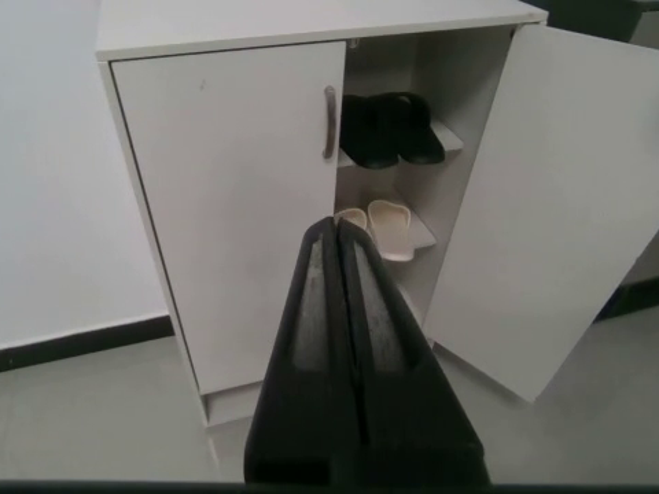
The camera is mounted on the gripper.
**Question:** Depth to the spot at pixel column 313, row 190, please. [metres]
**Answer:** 0.597

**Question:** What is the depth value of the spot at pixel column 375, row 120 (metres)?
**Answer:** 0.738

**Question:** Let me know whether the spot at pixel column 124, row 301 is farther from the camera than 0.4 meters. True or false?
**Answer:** True.

